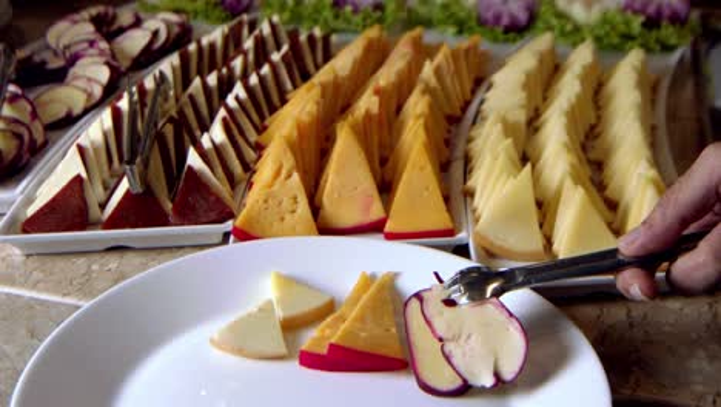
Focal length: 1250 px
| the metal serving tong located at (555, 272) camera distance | 56.9 centimeters |
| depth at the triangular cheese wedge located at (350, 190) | 69.7 centimeters |
